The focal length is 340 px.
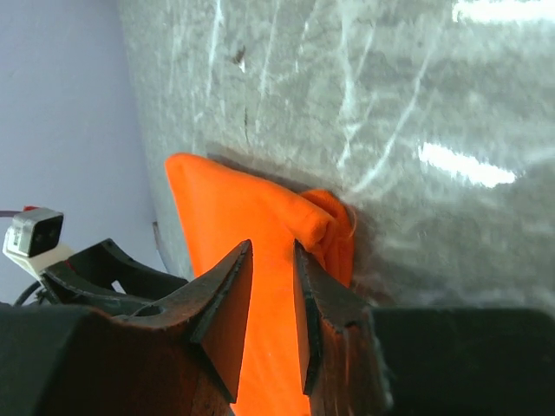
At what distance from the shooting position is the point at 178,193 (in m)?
0.264

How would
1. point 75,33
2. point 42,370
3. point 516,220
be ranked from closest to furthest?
point 42,370 < point 516,220 < point 75,33

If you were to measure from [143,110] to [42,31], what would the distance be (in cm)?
21.2

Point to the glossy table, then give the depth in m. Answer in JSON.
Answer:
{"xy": [486, 87], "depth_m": 0.078}

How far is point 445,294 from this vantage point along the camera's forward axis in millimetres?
102

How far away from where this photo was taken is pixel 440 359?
0.031m

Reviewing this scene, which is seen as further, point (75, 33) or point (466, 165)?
point (75, 33)

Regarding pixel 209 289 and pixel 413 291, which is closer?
pixel 209 289

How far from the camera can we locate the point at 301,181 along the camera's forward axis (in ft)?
0.531

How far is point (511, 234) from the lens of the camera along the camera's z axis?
8.1cm

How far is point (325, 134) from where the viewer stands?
0.450 ft

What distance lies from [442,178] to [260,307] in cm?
13.2

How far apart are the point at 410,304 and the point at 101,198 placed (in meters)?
0.742

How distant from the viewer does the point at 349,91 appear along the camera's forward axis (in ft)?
0.391

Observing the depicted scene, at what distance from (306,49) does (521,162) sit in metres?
0.091

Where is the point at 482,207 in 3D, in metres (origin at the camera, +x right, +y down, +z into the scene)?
(0.050, 0.000, 0.086)

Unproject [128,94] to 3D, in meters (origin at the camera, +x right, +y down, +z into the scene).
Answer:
(-0.299, -0.214, 0.649)

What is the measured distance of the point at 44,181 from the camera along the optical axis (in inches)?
25.79
